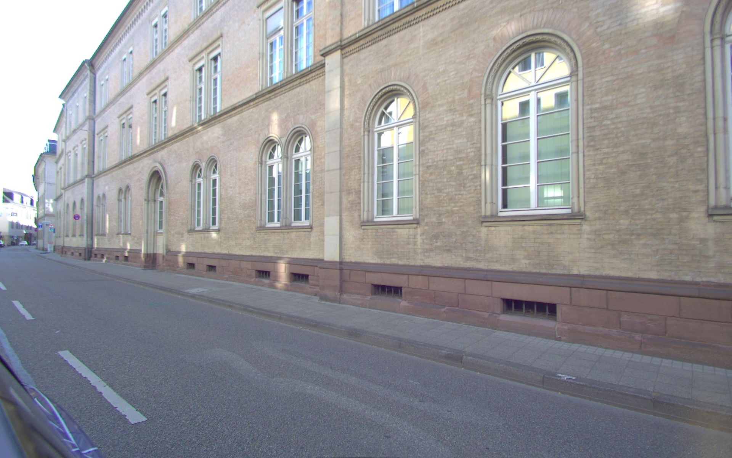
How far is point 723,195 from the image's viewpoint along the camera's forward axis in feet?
14.5

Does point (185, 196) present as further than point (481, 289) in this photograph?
Yes

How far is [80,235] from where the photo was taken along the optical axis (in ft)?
95.8

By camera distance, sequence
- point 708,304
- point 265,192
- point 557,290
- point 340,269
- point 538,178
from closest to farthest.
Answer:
point 708,304 < point 557,290 < point 538,178 < point 340,269 < point 265,192

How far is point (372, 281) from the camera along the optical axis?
8068 millimetres

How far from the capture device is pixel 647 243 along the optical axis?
4.92m

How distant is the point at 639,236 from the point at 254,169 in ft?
33.9

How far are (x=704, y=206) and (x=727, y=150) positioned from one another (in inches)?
25.7

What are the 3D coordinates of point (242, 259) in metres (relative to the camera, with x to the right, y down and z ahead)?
(-3.86, 1.01, 12.49)

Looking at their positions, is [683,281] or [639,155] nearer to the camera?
[683,281]

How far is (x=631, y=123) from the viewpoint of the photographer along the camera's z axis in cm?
504

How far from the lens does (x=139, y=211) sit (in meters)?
20.3

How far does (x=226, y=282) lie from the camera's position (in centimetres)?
1295

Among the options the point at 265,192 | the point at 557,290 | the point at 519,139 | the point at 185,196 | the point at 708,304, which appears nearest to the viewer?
the point at 708,304

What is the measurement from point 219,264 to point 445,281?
368 inches

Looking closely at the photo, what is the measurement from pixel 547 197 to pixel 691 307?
253 cm

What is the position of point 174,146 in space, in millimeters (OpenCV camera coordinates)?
(-8315, -3529, 17022)

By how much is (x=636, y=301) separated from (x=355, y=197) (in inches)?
213

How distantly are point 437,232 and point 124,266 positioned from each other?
20.6m

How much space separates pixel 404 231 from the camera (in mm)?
7609

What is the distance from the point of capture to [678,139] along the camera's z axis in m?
4.69

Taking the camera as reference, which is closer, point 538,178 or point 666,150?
point 666,150

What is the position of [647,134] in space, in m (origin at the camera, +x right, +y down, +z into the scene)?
(3.71, -1.17, 4.92)
